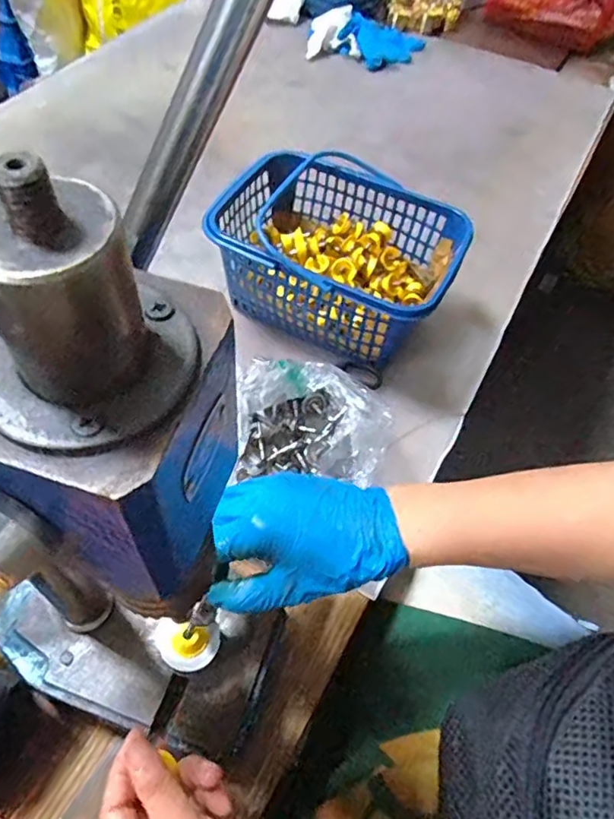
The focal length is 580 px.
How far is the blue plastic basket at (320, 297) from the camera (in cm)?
61.7
